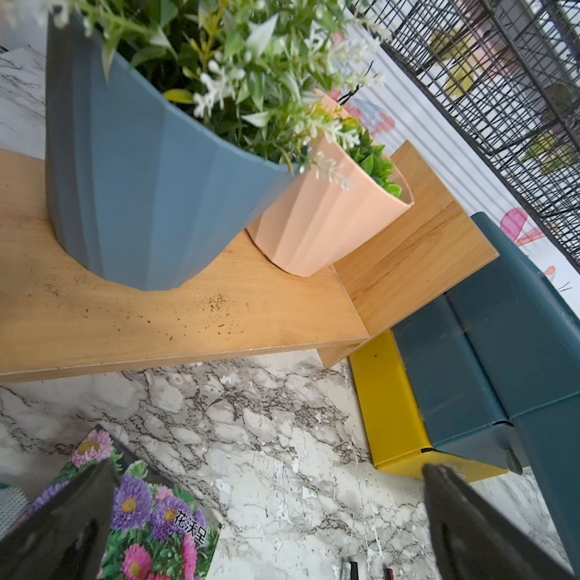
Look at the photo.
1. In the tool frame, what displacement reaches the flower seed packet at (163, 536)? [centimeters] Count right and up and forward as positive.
-6.4, -12.8, 5.5
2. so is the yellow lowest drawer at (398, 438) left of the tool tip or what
no
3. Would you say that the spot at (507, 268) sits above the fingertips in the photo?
yes
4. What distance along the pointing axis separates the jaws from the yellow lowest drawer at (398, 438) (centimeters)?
18.5
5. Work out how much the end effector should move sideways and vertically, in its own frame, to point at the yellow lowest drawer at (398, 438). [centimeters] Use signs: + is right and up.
14.2, -19.7
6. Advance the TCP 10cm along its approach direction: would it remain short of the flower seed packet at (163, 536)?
no
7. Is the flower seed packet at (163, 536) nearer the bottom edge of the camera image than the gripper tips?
yes
